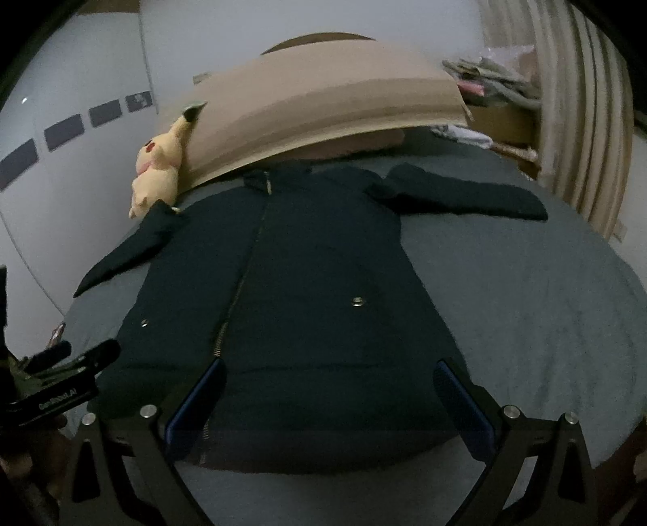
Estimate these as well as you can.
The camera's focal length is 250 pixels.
Prompt: how far behind the surface at (436, 473), depth-wise, is the surface at (159, 146)?
Response: Approximately 0.378 m

Prompt: Give the depth of the surface at (182, 243) relative to the camera.
Response: Approximately 0.416 m

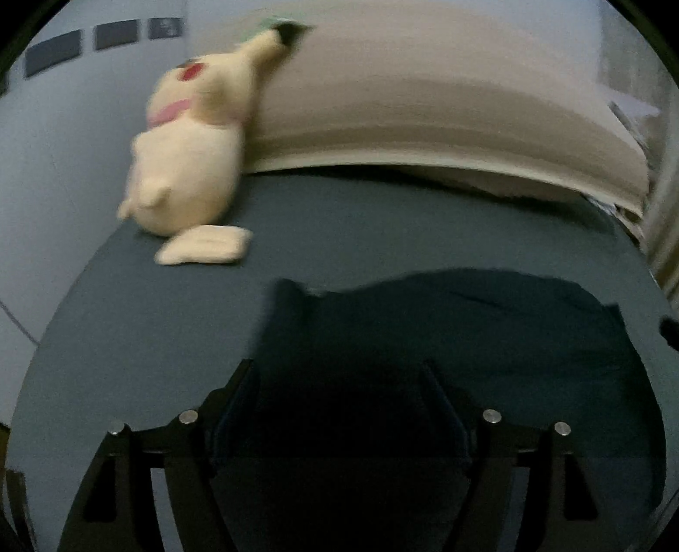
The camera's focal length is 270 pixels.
Prompt: how far behind the surface at (164, 137), depth-wise, is the surface at (534, 116)?
Response: Approximately 0.050 m

Prompt: Give the depth of the surface at (443, 262) relative to the camera.
Response: Approximately 0.312 m

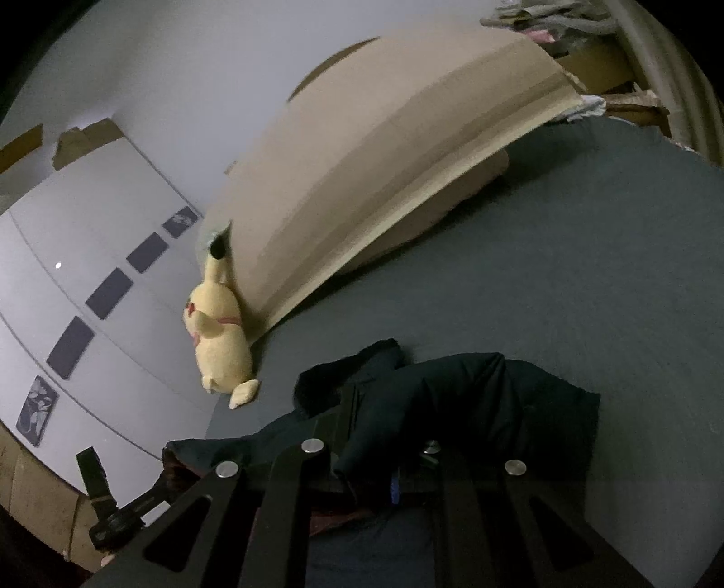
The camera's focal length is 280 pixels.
Prompt: how far behind the surface at (526, 340), depth-wise, is the surface at (170, 237)?
Response: Approximately 1.197 m

Prompt: Give the depth of the surface at (544, 291) relative to the camera.
Response: Approximately 0.277 m

